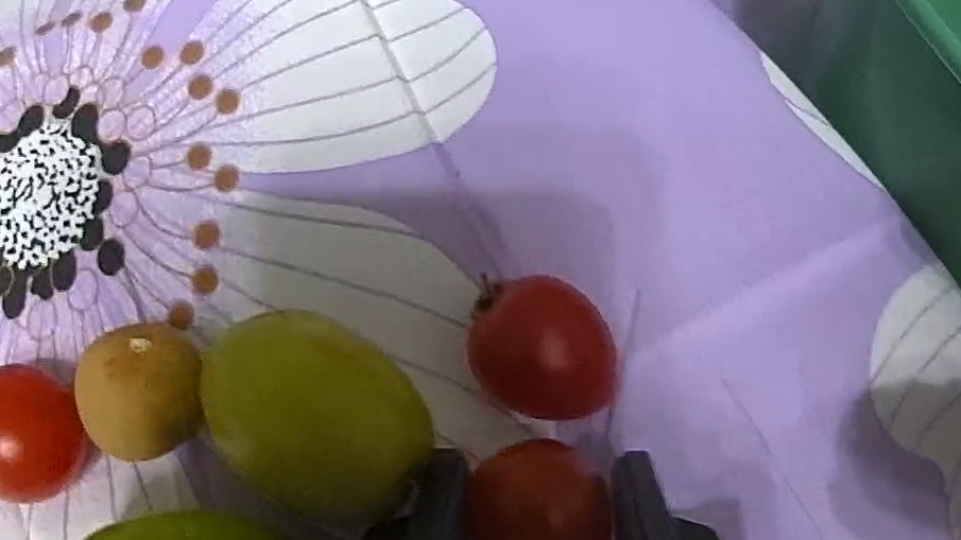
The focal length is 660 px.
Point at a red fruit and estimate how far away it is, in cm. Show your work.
Pixel: (539, 347)
Edge pixels: (467, 347), (614, 347)
Apparent size = 614 - 467 = 147 px
Physical size: about 2.8 cm
Distance from the camera = focal length * physical size / apparent size = 660 * 2.8 / 147 = 12.6 cm
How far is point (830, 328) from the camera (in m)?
0.140
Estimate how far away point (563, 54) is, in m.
0.159
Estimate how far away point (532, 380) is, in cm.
12.1
